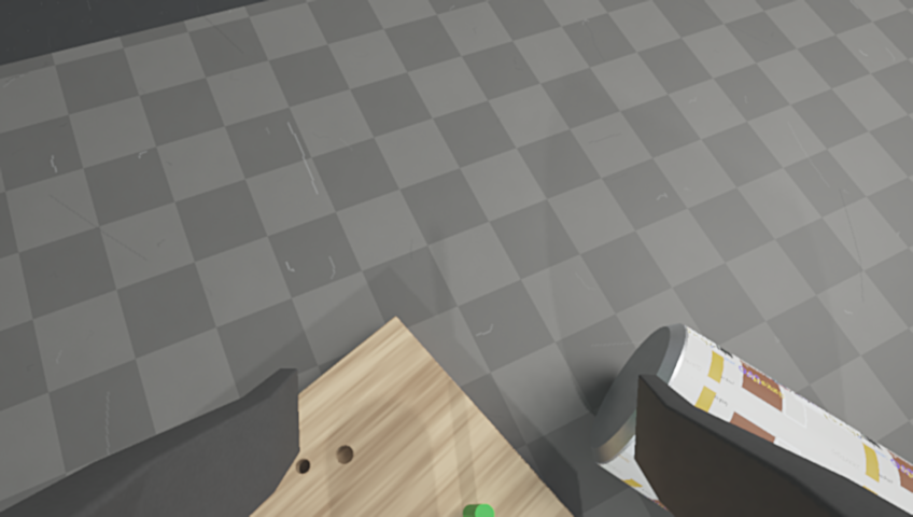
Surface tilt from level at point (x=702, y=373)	11 degrees
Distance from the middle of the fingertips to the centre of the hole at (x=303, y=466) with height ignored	53 mm
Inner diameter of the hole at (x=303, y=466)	6 mm
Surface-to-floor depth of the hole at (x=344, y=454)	7 mm
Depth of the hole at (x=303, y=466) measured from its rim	10 mm
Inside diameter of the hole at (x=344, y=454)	7 mm
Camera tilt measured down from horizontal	65 degrees
